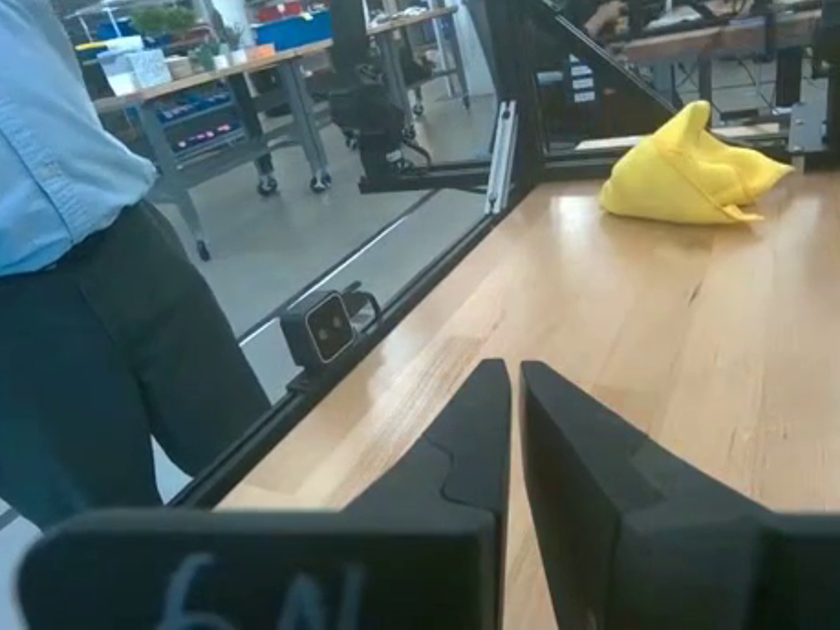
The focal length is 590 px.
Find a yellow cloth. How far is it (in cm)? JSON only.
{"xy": [687, 178], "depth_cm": 54.9}
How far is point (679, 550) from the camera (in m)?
0.046
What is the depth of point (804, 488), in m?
0.280
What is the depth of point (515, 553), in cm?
28.4
